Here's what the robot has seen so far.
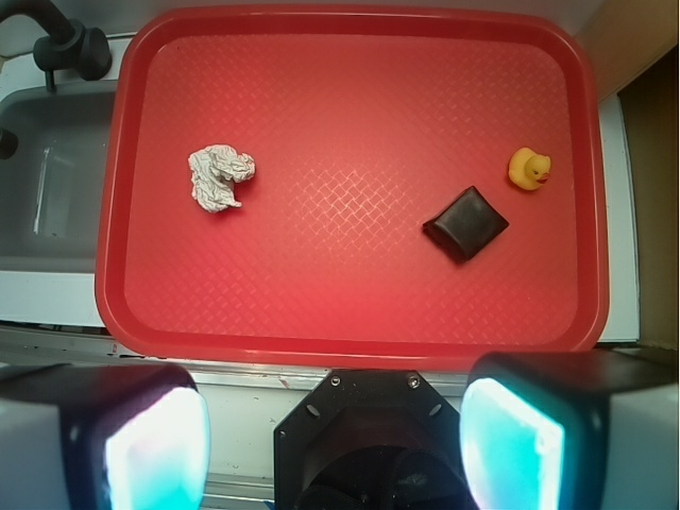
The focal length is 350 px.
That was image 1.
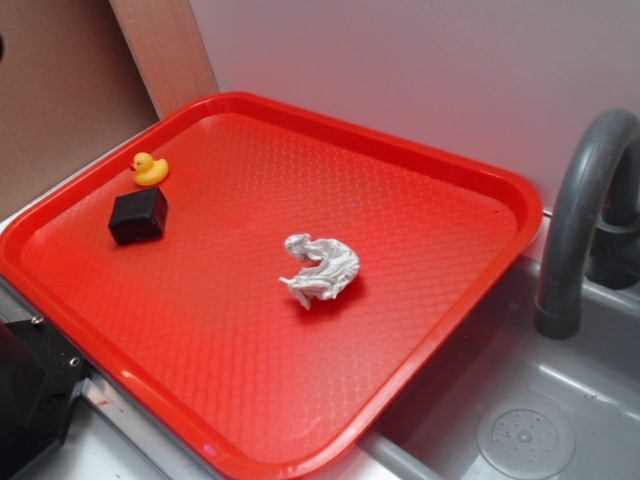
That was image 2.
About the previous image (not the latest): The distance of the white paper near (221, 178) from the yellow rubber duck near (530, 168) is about 24.9 cm.
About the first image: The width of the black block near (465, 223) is 5.1 cm.
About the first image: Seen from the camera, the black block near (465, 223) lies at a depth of 27.3 cm.
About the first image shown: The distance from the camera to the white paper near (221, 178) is 27.7 cm.
